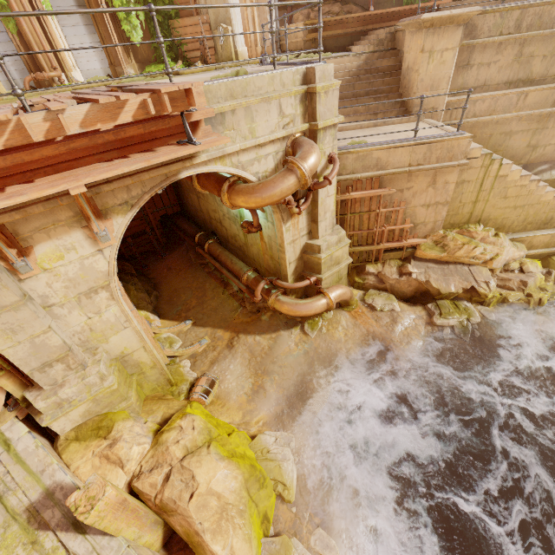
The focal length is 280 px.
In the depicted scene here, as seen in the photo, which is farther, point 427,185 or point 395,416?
point 427,185

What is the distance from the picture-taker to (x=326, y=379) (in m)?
7.66

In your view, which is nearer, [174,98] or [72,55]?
[174,98]

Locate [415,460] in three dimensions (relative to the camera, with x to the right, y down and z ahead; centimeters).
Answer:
(321, 426, 644)

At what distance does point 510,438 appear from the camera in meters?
6.60

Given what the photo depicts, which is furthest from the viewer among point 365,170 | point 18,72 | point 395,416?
point 18,72

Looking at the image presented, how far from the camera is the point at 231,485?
5145 mm

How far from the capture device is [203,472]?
512cm

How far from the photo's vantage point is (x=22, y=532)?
4.04m

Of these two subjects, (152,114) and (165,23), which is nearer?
(152,114)

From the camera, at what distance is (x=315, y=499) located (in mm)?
5598

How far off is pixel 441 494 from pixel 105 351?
303 inches

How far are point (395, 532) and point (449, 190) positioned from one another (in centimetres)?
851

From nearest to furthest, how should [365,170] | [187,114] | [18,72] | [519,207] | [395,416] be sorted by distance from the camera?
[187,114] < [395,416] < [365,170] < [519,207] < [18,72]

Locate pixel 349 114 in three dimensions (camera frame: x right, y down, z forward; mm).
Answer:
(2406, -5430, 9219)

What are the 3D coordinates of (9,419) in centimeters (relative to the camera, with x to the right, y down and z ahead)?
(-487, 257, 504)

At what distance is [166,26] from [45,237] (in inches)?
504

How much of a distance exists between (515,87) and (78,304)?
548 inches

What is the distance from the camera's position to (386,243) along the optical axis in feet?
29.9

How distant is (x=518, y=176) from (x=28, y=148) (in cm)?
1124

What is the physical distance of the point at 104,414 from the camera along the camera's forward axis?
17.9ft

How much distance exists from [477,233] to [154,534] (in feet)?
36.6

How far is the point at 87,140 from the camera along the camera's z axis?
358 cm
